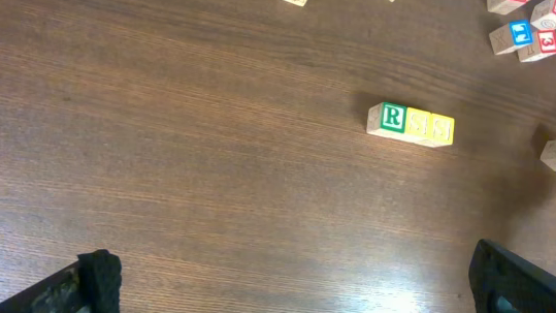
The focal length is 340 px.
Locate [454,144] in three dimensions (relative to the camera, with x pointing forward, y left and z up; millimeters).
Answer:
(405, -217, 15)

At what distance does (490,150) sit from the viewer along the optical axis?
16.37 inches

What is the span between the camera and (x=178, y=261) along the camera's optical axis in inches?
12.92

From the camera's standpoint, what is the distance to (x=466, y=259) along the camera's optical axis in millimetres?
395

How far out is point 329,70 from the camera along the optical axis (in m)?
0.378

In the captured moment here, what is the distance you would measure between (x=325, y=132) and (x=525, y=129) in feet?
0.921

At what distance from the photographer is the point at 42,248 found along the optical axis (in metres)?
0.305

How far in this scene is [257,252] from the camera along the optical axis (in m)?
0.345

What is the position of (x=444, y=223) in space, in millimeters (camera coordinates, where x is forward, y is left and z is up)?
(393, -197, -80)

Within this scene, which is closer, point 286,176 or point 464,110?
point 286,176

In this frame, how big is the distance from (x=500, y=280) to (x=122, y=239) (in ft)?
1.036

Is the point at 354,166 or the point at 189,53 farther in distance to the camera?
the point at 354,166

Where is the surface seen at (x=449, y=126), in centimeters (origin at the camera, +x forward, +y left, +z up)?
(37.4, -19.4, 3.4)

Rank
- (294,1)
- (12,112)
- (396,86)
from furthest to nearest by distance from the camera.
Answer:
(396,86) → (294,1) → (12,112)

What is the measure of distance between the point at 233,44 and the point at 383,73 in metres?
0.177

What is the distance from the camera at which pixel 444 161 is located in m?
0.400

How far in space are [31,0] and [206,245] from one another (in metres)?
0.289

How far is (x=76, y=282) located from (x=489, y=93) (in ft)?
1.586

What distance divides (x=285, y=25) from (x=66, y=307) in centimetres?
35.1

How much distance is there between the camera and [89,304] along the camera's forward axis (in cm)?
8.2

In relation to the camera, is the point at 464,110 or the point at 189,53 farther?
the point at 464,110

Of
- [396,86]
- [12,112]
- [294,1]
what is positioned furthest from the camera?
[396,86]

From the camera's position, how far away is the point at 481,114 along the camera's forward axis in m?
0.417
